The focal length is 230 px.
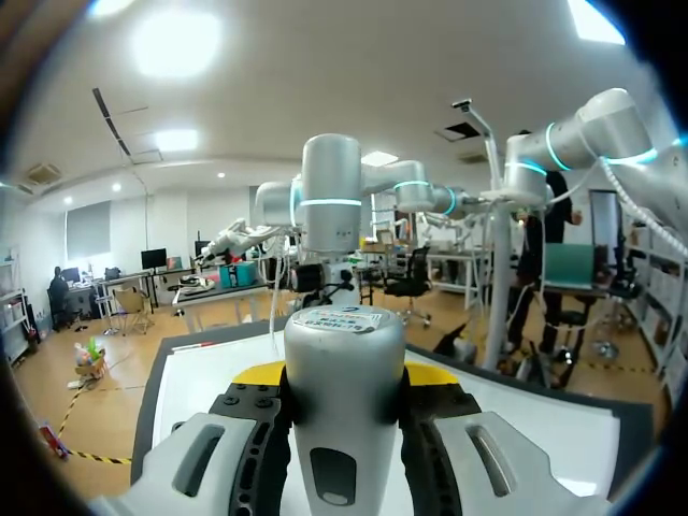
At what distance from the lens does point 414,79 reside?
1.629 meters

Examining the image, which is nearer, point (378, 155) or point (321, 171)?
point (321, 171)

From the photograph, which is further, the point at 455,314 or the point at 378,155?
the point at 378,155

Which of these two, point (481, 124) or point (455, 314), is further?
point (455, 314)

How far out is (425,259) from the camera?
2557 mm

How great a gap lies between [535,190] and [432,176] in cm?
513.6

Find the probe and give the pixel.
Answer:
[345, 398]

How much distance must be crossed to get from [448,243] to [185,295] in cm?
400.7

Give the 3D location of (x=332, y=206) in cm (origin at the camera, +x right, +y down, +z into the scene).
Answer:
(-2.4, -8.6, 32.2)

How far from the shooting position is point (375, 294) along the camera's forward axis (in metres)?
4.172

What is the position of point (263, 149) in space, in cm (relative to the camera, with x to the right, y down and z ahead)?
(-141.2, -192.0, 321.4)

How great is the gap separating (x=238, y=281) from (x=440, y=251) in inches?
122.76

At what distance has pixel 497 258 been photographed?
91.3 cm

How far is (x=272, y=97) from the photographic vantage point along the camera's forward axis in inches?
72.43

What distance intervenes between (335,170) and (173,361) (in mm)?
623

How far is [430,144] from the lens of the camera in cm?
333.8

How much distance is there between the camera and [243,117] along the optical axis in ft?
6.938

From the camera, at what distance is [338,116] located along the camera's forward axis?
2467 millimetres
